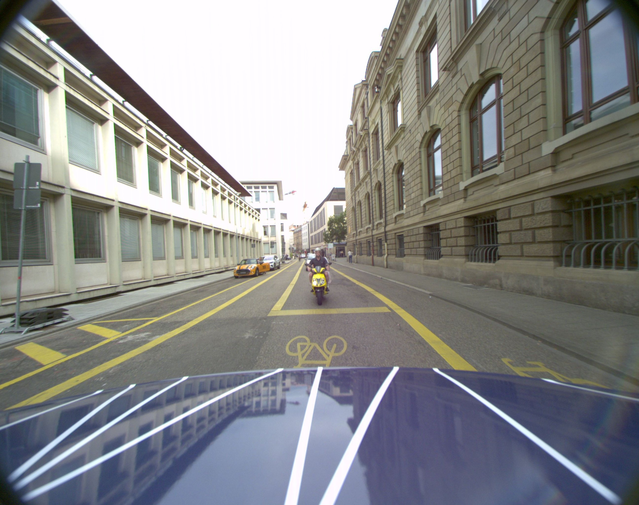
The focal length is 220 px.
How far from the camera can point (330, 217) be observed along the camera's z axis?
192 ft

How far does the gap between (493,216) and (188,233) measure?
1714 cm

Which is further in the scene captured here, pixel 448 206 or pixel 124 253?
pixel 124 253

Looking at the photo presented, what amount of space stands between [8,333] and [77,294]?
3659 mm

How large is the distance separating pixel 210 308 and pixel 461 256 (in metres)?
9.73

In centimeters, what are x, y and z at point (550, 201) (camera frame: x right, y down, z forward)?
(585, -137, 573)

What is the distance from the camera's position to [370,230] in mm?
22970

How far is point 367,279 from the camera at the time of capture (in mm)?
13607

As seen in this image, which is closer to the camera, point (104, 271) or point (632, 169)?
point (632, 169)

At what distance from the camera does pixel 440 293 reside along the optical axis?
8.08 meters

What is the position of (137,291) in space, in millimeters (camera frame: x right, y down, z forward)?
(-9041, 1808, 11103)

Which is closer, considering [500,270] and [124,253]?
[500,270]

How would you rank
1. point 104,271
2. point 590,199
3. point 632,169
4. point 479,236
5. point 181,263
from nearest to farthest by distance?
point 632,169, point 590,199, point 479,236, point 104,271, point 181,263

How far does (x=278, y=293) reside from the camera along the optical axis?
985 cm

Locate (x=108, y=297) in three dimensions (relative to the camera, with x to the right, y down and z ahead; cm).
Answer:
(-885, 177, 934)

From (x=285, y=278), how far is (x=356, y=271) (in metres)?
7.00

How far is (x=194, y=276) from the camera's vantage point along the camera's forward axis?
52.5 ft

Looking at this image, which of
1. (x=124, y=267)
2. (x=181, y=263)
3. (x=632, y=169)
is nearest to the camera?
(x=632, y=169)

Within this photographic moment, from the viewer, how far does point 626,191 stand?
475 centimetres

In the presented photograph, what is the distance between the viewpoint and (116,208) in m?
9.84

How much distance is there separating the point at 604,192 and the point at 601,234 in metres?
1.43

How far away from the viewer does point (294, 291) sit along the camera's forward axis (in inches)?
390

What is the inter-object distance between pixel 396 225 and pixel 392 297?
31.0 feet
